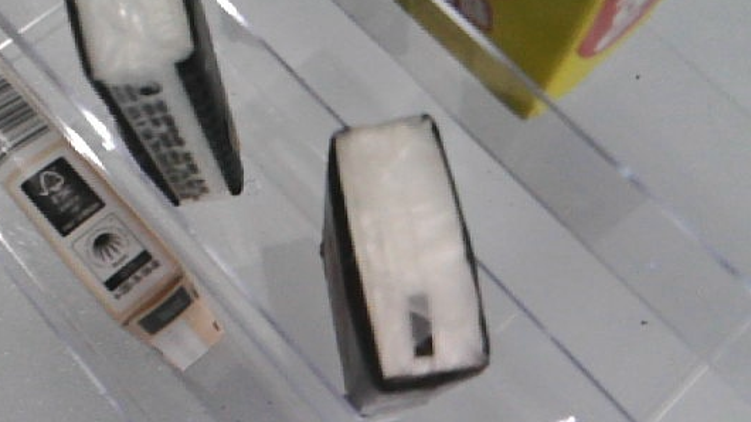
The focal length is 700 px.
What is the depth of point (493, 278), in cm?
27.8
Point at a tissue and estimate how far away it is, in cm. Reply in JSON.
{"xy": [403, 258], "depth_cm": 13.7}
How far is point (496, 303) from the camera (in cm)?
29.1
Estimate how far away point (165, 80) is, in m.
0.152
